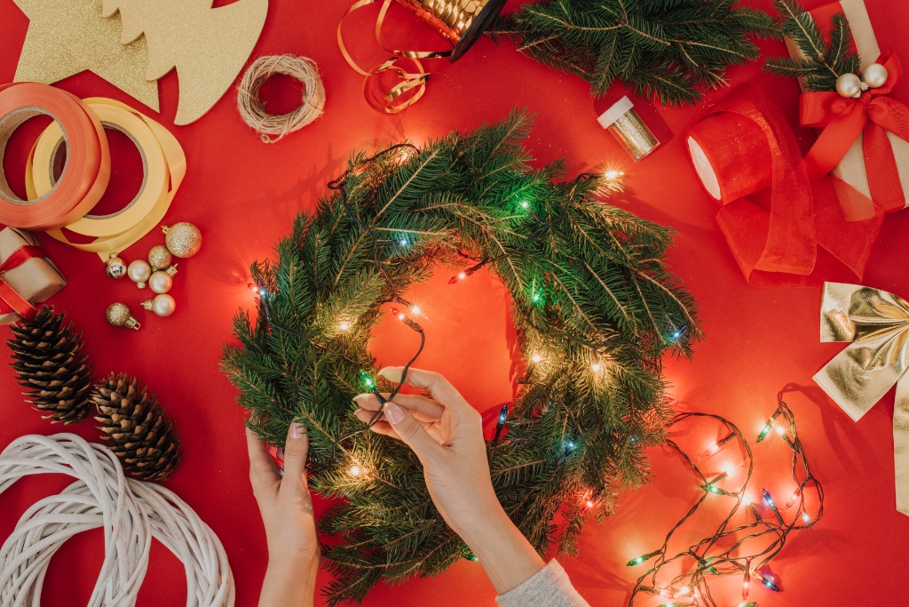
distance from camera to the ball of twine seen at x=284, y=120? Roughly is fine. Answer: approximately 652 mm
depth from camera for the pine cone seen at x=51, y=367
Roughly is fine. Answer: approximately 616 mm
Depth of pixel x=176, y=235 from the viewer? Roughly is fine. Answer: approximately 654 mm
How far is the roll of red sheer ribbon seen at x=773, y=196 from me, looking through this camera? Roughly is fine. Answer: approximately 652 mm
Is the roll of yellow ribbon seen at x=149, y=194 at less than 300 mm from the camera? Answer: nope
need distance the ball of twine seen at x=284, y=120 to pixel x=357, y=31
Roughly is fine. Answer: approximately 119 mm
